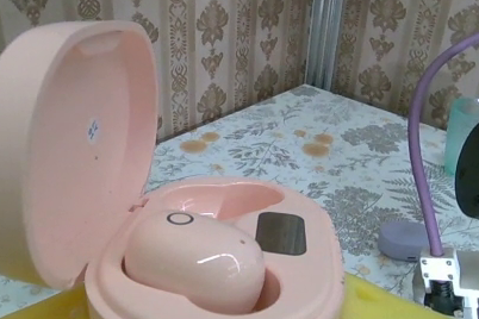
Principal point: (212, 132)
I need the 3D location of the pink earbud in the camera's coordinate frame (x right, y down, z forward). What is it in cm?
(-0.2, 1.7, 6.3)
